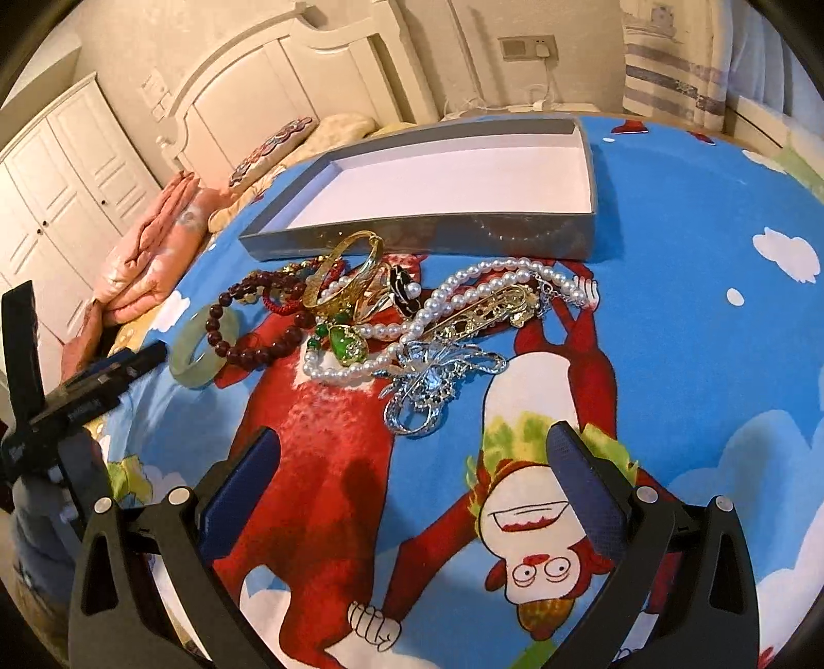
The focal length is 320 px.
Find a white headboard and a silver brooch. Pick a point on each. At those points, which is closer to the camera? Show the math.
White headboard: pixel (236, 93), depth ≈ 87.9 cm
Silver brooch: pixel (433, 368), depth ≈ 13.8 cm
Depths: 13.8 < 87.9
Answer: silver brooch
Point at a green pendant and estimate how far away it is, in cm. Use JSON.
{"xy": [347, 345], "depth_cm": 15.8}
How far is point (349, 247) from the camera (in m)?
0.22
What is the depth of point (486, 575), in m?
0.09
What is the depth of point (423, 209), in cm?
22.9
